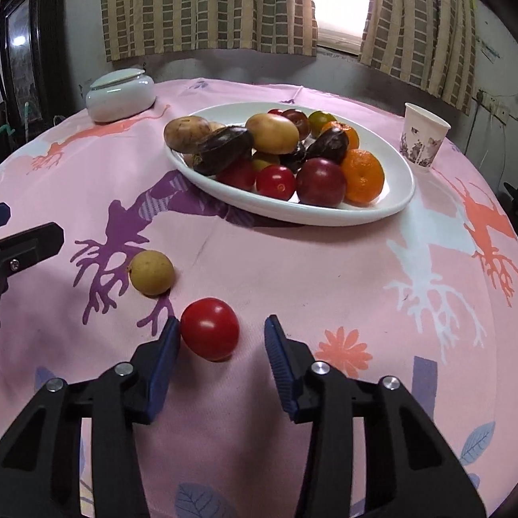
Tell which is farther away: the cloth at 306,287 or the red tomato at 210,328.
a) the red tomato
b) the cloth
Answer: b
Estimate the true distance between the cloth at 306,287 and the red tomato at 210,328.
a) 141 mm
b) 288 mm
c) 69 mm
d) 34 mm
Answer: c
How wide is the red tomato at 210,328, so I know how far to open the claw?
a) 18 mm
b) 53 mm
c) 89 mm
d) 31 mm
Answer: d
